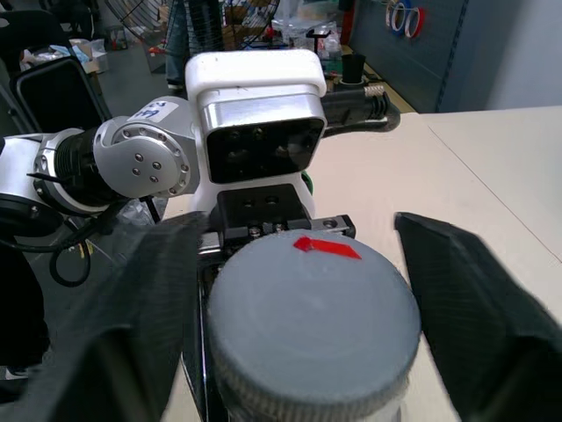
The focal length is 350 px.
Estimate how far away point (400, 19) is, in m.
1.080
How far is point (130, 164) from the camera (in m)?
0.219
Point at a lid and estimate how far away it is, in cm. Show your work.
Location: (312, 321)
Opposite edges: (206, 326), (420, 326)
Span in the image = 420 - 206 = 214 px
Real span ≈ 4.5 cm
Depth = focal length * real span / span in the image = 350 * 4.5 / 214 = 7.4 cm
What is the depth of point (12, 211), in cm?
24.5
